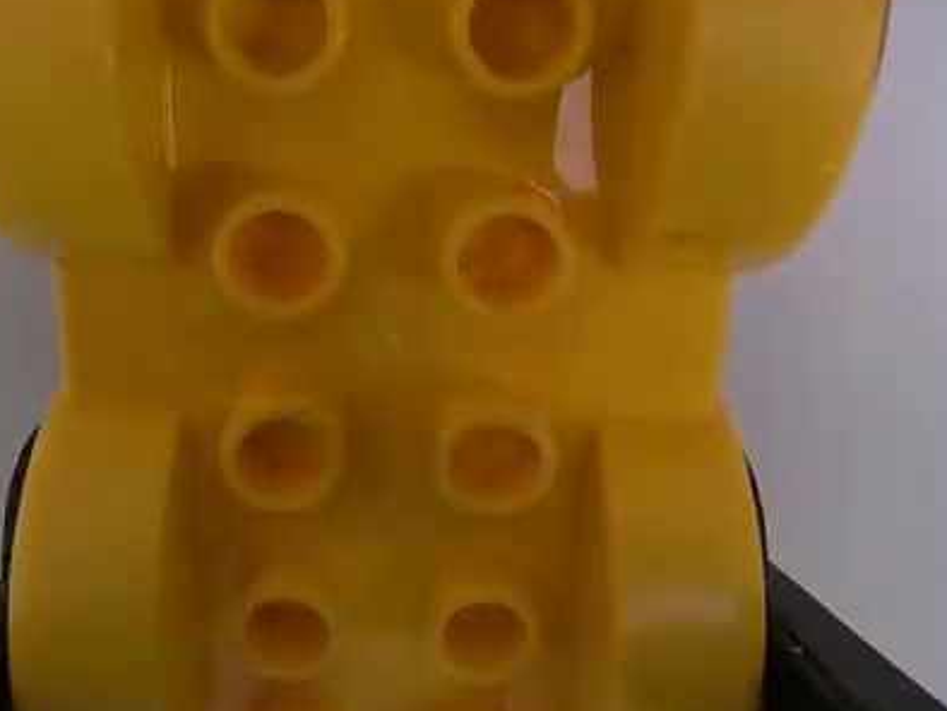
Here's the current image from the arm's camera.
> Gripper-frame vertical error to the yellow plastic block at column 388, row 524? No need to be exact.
2 cm up
